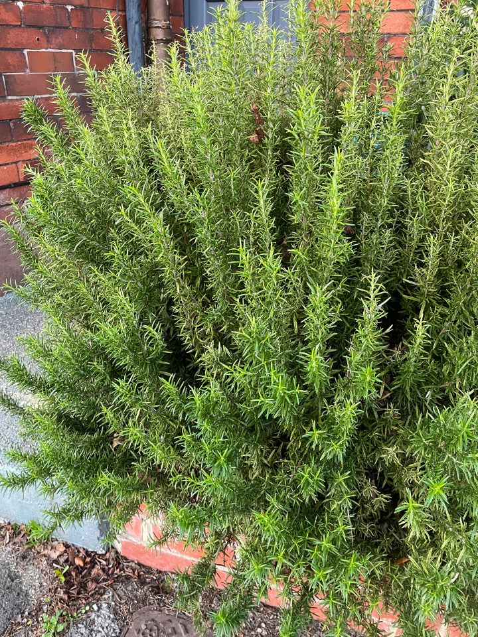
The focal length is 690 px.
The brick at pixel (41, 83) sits 1.91 m from the camera.
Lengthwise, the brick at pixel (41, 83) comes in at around 0.21 m.
